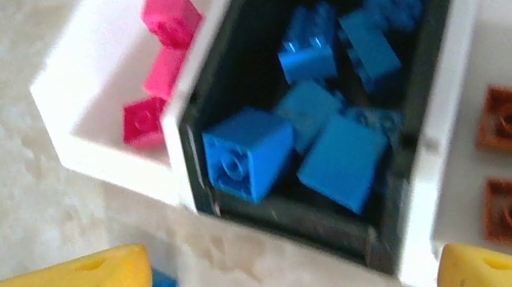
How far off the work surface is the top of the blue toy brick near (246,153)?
It reaches 7.2 centimeters.
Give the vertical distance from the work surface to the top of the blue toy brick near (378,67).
It reaches 3.6 centimeters.
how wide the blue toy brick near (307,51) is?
3.1 centimeters, roughly.
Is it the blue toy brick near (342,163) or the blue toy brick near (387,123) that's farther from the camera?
The blue toy brick near (387,123) is further away.
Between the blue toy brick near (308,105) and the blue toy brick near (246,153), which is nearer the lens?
The blue toy brick near (246,153) is closest.
